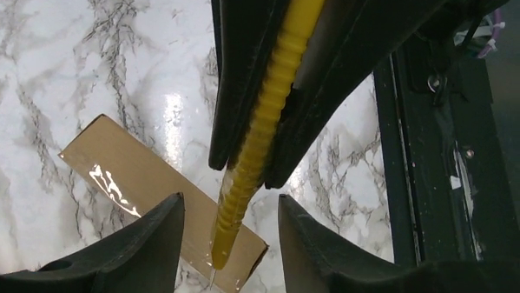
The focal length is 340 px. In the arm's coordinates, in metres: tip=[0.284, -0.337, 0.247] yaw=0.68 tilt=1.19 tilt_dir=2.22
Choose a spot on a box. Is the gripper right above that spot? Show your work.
Box: pixel (115, 163)
Where the gripper would land: (230, 202)
Gap right in the picture ≈ -0.090 m
Gap up in the picture ≈ 0.055 m
Picture right, in the arm's axes = (cos(yaw), sin(yaw)) = (cos(0.68), sin(0.68)) = (0.778, 0.629)
Picture up, in the arm's axes = (-sin(yaw), cos(yaw)) = (-0.629, 0.778)
Move = gap right * picture right + gap up * picture up = -0.090 * (0.778, 0.629) + 0.055 * (-0.629, 0.778) = (-0.105, -0.014) m
Target = tip + move = (0.284, -0.337) + (-0.105, -0.014) = (0.179, -0.351) m
Distance to move = sqrt((-0.105)^2 + (-0.014)^2) = 0.106 m
Lined up (within 0.02 m)? 0.106 >= 0.02, so no
